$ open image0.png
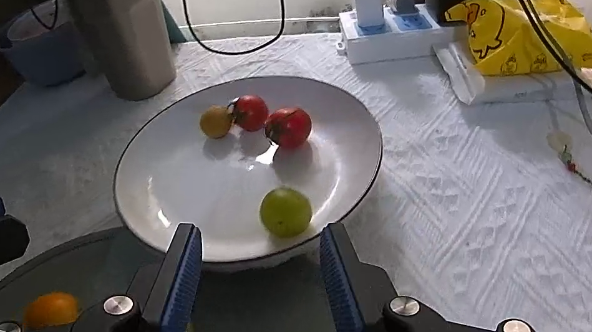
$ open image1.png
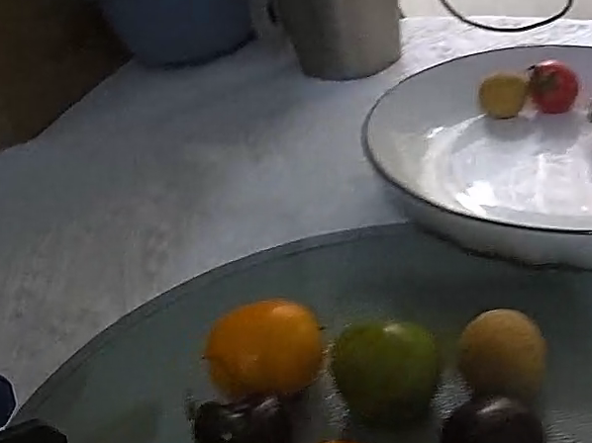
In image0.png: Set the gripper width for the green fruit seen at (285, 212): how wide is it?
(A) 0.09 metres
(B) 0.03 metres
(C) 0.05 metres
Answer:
B
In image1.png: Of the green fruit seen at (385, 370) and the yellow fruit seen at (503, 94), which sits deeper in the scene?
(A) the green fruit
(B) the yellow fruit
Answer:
B
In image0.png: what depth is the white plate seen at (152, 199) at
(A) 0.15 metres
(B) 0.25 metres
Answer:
B
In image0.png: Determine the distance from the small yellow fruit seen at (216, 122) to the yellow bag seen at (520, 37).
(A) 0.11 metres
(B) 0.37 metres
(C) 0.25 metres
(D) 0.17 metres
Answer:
C
